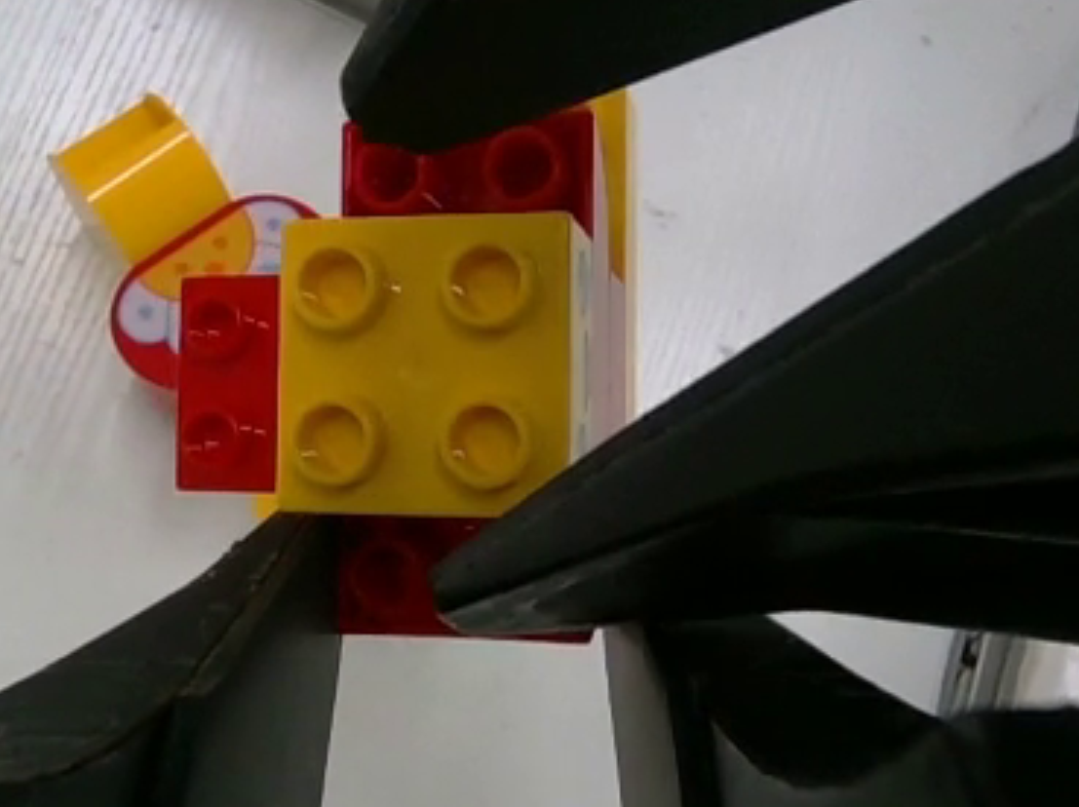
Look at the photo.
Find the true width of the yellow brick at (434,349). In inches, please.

1.3 inches

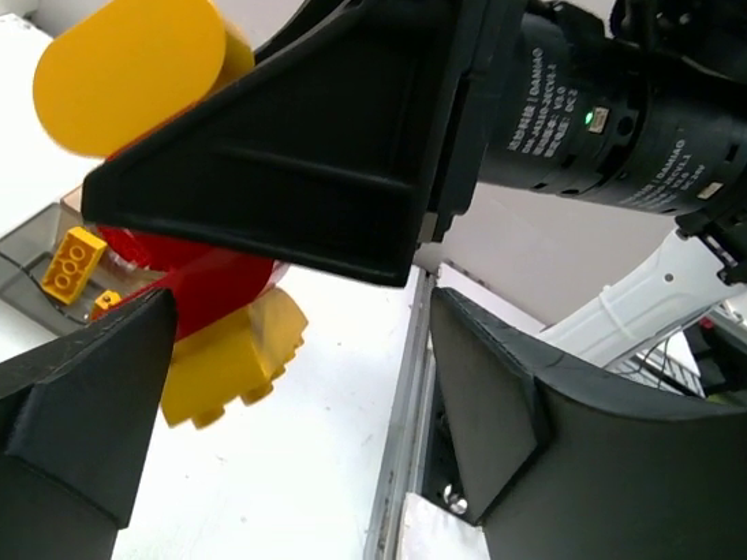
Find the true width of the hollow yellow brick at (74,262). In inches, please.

1.4 inches

